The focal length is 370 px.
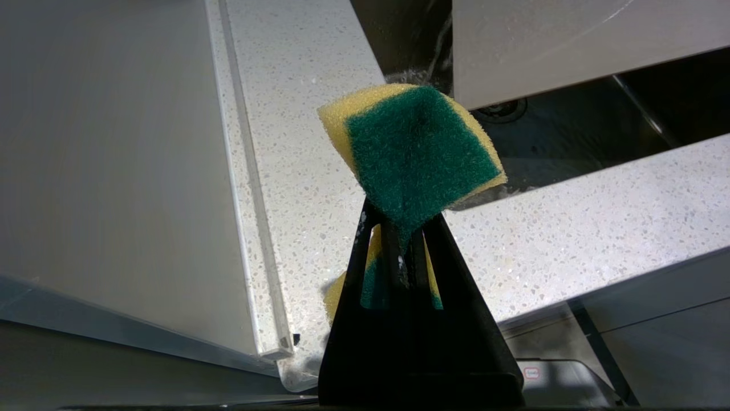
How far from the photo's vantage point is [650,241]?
0.276 metres

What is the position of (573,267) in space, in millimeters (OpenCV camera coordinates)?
(152, 41, 269)

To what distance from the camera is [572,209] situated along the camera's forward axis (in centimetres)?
28.9

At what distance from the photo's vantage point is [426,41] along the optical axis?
0.649 meters

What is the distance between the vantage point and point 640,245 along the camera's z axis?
10.83 inches

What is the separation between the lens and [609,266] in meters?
0.269

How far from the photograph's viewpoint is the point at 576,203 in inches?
11.46

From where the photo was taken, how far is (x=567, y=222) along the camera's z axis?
284 millimetres

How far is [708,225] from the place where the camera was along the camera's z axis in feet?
0.919

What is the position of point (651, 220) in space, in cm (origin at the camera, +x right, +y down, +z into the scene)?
(22.1, 0.7, 28.4)

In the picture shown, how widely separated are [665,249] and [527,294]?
0.114m

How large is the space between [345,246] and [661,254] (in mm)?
235

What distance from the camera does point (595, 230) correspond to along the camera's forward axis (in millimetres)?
281

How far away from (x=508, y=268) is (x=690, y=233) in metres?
0.144

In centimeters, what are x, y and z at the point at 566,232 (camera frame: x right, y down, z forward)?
(15.3, 1.6, 28.1)
